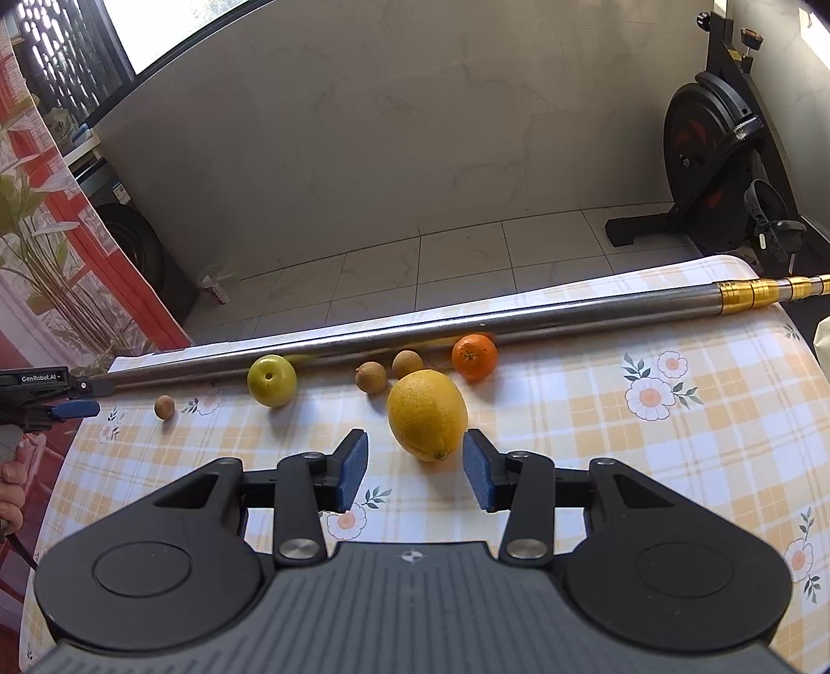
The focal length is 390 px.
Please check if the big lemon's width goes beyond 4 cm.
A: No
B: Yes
B
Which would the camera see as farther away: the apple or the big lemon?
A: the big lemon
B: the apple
B
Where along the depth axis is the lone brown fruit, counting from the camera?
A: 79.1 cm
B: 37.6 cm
B
